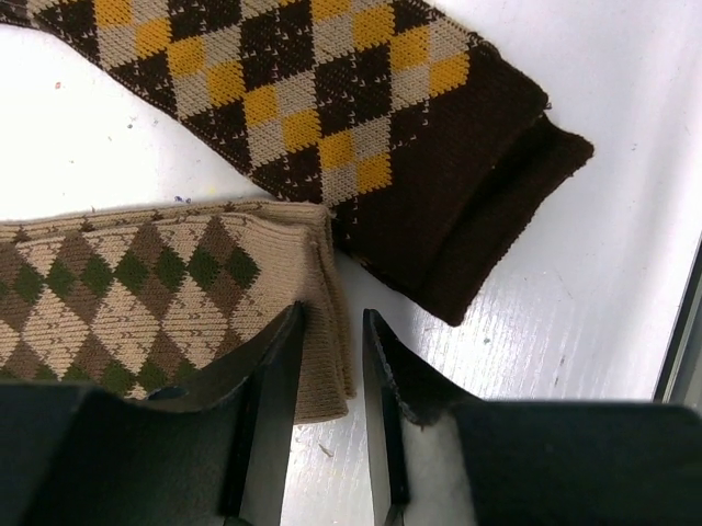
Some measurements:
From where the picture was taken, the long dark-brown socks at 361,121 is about 13.8cm away.
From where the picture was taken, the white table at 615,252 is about 14.5cm away.
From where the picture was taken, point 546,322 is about 15.0cm away.
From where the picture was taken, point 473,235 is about 13.5cm away.
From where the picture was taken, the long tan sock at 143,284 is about 15.3cm away.
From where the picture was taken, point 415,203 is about 13.6cm away.
